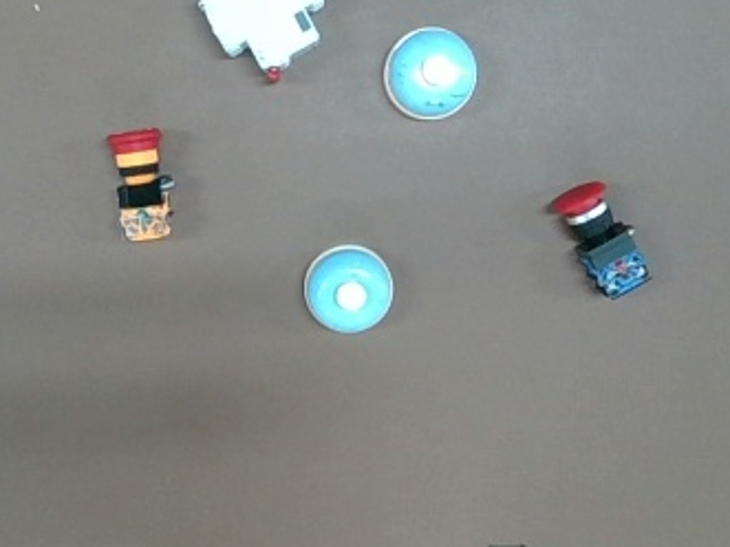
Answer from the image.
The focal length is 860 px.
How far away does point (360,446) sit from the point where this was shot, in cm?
64.6 centimeters
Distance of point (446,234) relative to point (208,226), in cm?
17.4 centimeters
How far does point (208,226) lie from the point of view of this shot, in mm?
617 millimeters
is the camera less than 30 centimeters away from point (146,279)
no
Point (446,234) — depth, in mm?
629 millimeters
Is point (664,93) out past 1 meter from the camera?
no
